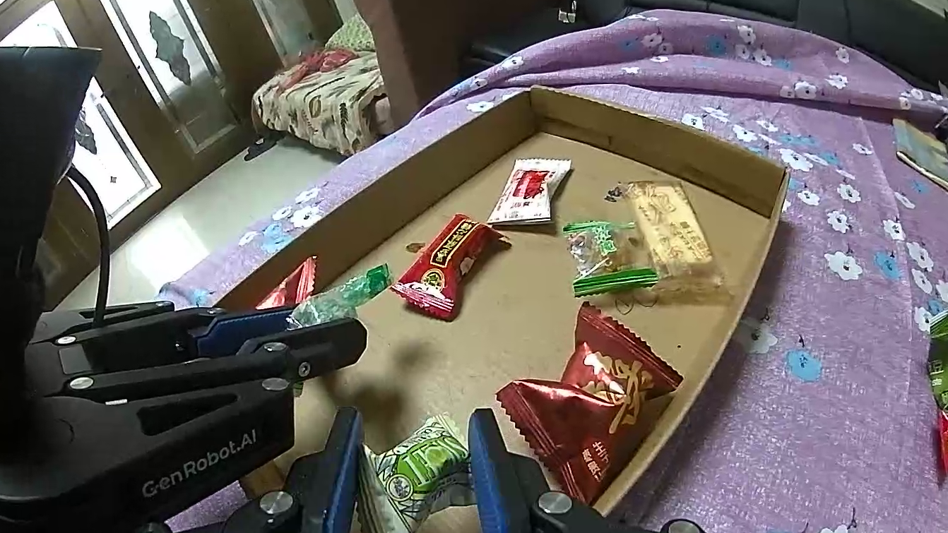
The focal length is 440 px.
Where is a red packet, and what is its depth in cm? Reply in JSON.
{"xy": [429, 284], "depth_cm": 21.8}
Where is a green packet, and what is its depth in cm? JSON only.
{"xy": [406, 484], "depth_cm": 10.4}
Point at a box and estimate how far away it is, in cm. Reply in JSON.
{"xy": [422, 366], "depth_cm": 20.0}
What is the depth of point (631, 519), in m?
0.131
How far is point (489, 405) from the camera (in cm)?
17.6
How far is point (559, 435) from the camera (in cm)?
13.7
